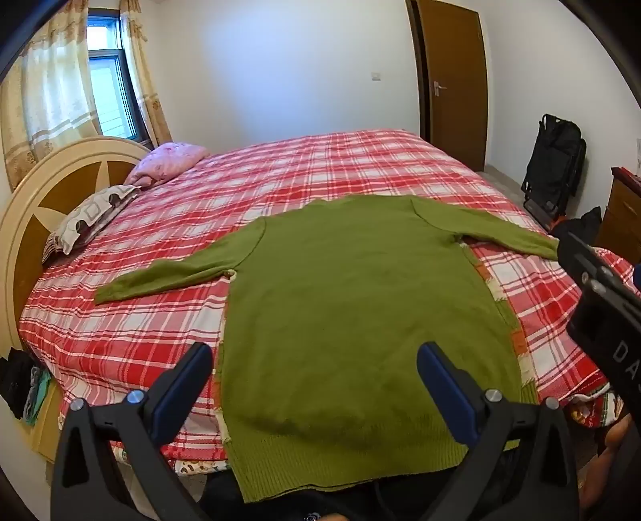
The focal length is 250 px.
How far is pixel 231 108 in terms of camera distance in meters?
1.937

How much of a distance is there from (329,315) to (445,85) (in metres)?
2.651

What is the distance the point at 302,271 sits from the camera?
39.1cm

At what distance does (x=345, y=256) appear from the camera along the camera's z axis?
40.5cm

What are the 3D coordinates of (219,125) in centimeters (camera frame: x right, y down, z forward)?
(-94.3, -150.7, 203.4)

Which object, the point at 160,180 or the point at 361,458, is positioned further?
the point at 160,180

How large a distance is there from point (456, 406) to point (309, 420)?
0.696 ft

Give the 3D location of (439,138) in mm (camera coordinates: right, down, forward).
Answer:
(1305, -1401, 2017)

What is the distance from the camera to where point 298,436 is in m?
0.233

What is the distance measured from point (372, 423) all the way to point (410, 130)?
2676 mm

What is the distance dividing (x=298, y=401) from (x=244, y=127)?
8.304 feet

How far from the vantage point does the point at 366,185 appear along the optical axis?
63.8 centimetres

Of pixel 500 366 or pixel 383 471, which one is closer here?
pixel 383 471

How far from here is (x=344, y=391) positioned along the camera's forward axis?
25.3 cm

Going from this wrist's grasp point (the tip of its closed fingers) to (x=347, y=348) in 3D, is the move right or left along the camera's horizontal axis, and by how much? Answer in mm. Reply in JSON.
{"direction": "right", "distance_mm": 42}

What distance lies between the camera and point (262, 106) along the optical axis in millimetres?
1954

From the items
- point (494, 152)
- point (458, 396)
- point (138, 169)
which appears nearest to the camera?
point (458, 396)

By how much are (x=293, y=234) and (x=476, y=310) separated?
0.353m

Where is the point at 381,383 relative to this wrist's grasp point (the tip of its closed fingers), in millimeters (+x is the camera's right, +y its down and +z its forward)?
(78, 88, 120)

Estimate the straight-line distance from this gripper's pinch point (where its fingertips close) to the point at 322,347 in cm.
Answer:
17.1

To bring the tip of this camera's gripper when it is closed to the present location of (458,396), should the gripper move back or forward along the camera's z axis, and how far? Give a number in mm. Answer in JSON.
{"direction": "back", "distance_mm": 61}

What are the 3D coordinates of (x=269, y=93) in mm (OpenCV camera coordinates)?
(-413, -1733, 1874)

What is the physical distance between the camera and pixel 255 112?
1993 mm

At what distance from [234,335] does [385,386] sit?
7.96 inches

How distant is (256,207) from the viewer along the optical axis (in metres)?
0.623

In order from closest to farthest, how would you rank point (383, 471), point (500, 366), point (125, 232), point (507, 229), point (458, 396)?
point (458, 396) → point (383, 471) → point (500, 366) → point (507, 229) → point (125, 232)

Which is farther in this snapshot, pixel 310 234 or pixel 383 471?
pixel 310 234
